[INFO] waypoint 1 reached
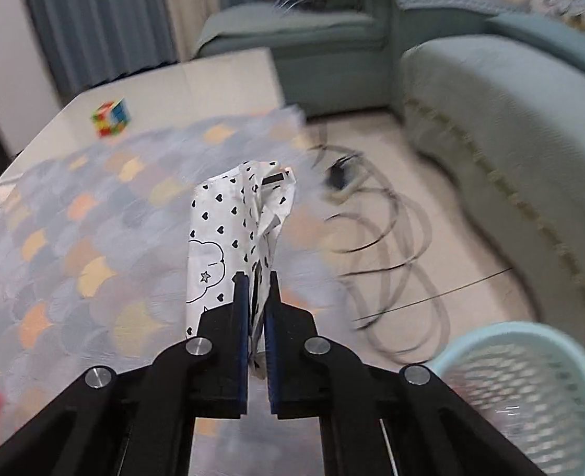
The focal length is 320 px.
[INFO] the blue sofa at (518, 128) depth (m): 0.54
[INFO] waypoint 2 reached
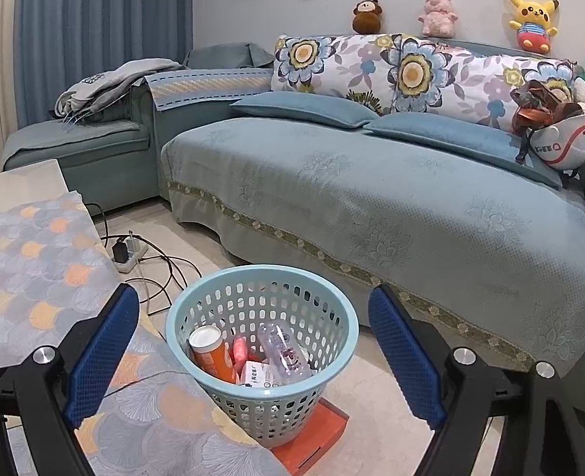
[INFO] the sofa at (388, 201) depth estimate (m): 0.67
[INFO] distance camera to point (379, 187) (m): 0.70
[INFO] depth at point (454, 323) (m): 0.64
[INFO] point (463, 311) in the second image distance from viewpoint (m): 0.62
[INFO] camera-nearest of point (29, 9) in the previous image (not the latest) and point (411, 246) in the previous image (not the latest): point (411, 246) in the previous image (not the latest)
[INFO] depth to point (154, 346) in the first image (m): 0.24
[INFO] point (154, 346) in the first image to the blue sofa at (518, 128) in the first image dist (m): 0.75
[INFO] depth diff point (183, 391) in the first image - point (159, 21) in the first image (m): -1.52
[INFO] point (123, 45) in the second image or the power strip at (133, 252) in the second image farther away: point (123, 45) in the second image
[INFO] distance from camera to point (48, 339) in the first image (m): 0.24
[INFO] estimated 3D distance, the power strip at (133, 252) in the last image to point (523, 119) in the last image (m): 1.36
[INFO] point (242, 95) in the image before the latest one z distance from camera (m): 0.61
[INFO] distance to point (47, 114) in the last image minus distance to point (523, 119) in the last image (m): 0.96
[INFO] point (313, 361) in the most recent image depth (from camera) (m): 0.57
